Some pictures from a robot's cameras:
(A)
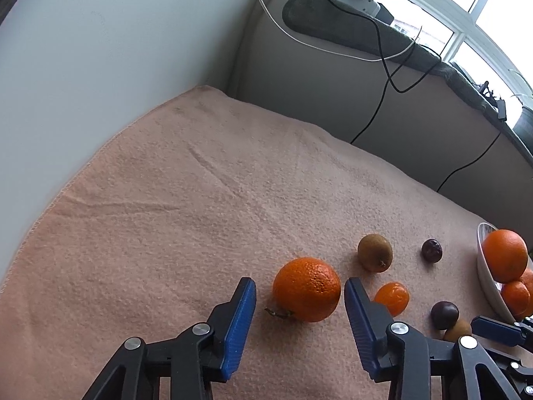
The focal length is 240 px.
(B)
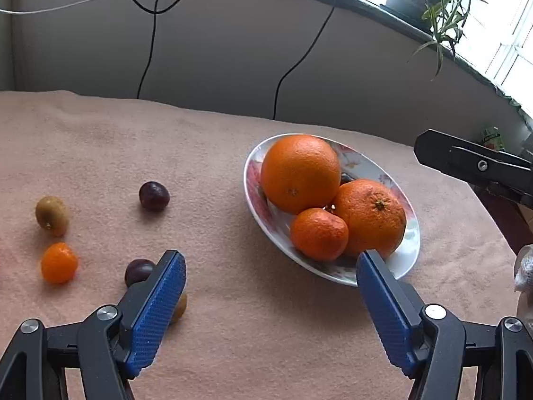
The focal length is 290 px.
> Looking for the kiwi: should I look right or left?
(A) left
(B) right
A
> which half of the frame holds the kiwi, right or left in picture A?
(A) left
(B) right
B
